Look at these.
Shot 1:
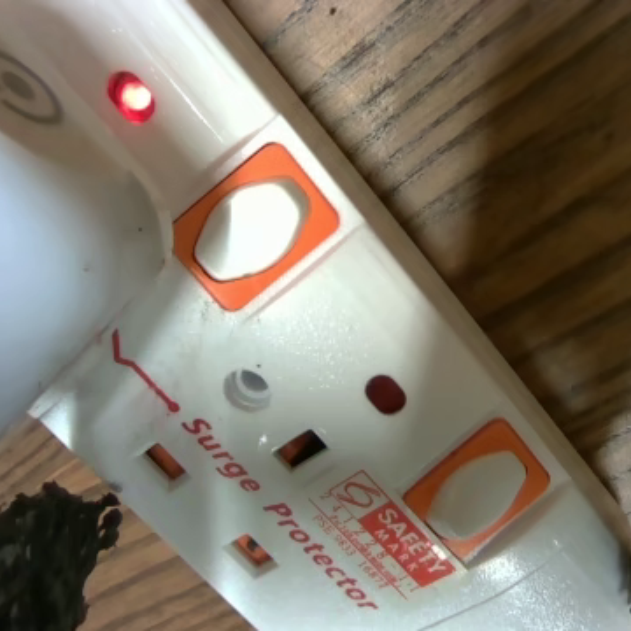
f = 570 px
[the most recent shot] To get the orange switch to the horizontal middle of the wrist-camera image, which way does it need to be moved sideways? left
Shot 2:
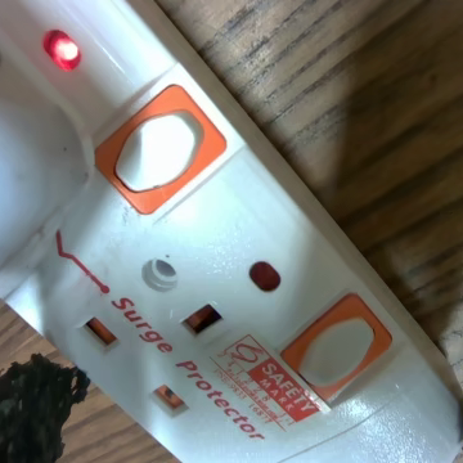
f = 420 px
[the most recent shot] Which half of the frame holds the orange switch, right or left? right
